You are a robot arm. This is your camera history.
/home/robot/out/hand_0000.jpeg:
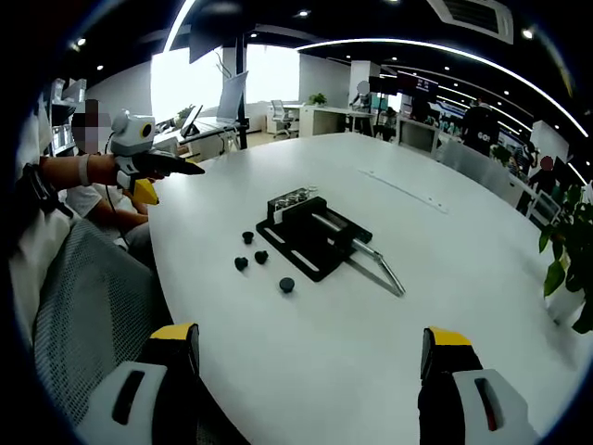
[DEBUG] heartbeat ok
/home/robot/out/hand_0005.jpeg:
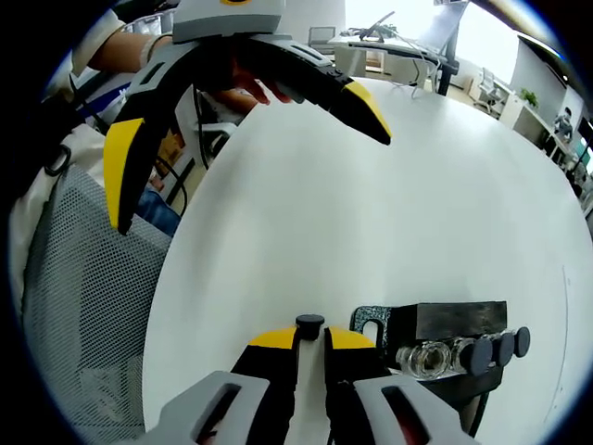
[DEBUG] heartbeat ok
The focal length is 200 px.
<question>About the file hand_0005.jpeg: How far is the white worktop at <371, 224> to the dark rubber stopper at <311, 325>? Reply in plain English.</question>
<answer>distance from the white worktop at <371, 224> to the dark rubber stopper at <311, 325> is roughly 3.8 inches</answer>
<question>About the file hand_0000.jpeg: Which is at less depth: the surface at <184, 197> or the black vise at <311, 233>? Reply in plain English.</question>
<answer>The nearer to the camera, of the surface at <184, 197> and the black vise at <311, 233>, is the black vise at <311, 233>.</answer>
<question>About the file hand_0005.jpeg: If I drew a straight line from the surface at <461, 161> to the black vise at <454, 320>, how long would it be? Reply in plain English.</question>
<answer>The distance of the surface at <461, 161> from the black vise at <454, 320> is about 9.2 inches.</answer>
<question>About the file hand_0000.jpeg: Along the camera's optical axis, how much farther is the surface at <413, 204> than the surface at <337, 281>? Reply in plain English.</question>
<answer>The surface at <413, 204> sits deeper in the scene than the surface at <337, 281>, by 7.0 inches.</answer>
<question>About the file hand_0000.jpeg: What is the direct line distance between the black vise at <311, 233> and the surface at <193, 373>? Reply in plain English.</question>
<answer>In the real scene, the black vise at <311, 233> and the surface at <193, 373> are separated by 9.8 inches, point to point.</answer>
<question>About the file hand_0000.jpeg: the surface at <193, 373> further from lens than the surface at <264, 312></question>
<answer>Nope.</answer>
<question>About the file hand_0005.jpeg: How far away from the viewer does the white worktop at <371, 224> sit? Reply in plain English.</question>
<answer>The range from the camera to the white worktop at <371, 224> is 6.4 inches.</answer>
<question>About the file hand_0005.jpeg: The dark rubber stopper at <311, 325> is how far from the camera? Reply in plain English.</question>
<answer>The z-distance from the camera to the dark rubber stopper at <311, 325> is 4.6 inches.</answer>
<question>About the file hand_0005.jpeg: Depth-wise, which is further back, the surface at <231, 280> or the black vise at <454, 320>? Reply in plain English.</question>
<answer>Between the surface at <231, 280> and the black vise at <454, 320>, the object deeper in the scene is the surface at <231, 280>.</answer>
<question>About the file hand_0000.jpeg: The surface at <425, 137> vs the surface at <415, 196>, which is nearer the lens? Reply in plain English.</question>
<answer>Measured from the camera, the closer of the surface at <425, 137> and the surface at <415, 196> is the surface at <415, 196>.</answer>
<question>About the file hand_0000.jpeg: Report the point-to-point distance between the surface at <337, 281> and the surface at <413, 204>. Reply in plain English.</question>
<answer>distance from the surface at <337, 281> to the surface at <413, 204> is roughly 12.6 inches</answer>
